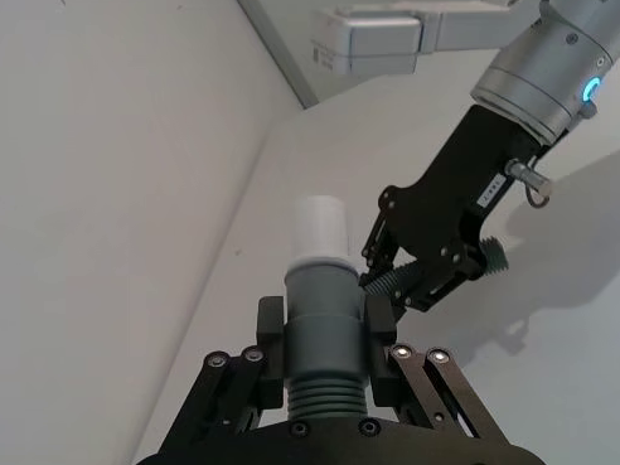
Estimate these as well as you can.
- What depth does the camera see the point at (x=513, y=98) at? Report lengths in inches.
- about 11.1in
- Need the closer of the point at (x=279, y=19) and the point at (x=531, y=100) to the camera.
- the point at (x=531, y=100)
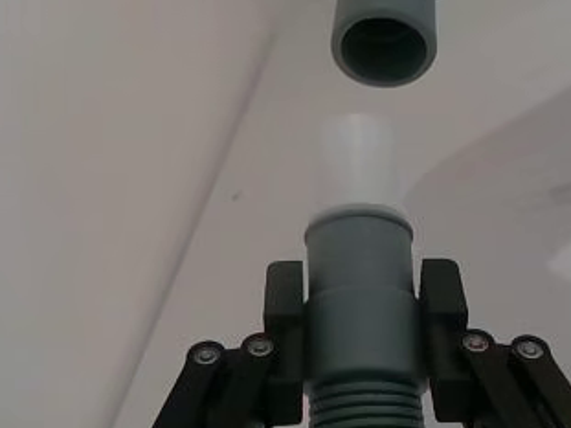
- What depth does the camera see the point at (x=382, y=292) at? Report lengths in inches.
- about 6.6in
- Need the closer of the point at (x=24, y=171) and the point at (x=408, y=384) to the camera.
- the point at (x=408, y=384)
